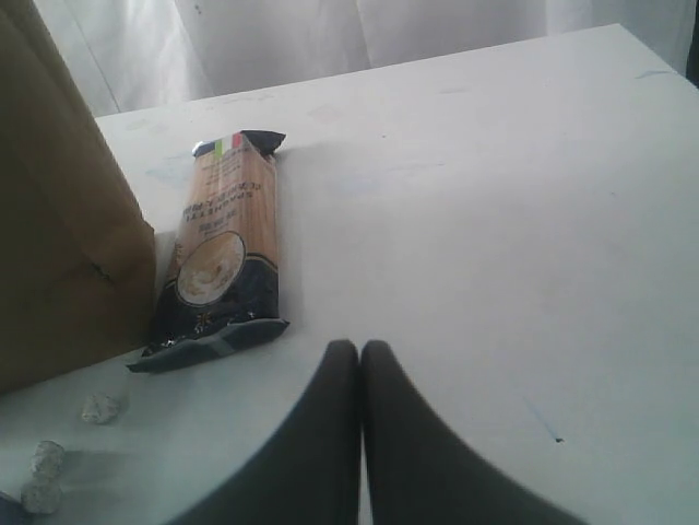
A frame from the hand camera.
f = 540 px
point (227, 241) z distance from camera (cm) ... 39.6
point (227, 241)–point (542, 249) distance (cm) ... 22.5
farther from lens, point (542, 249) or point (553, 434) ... point (542, 249)
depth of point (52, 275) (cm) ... 32.7
